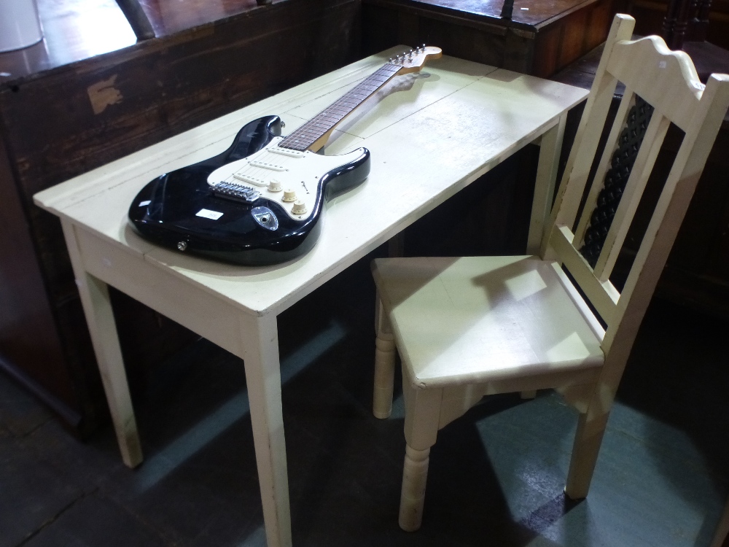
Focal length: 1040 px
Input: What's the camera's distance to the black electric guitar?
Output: 192 cm.
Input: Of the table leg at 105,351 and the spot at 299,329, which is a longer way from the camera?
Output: The spot at 299,329.
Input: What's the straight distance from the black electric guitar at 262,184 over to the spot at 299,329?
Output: 96 cm.
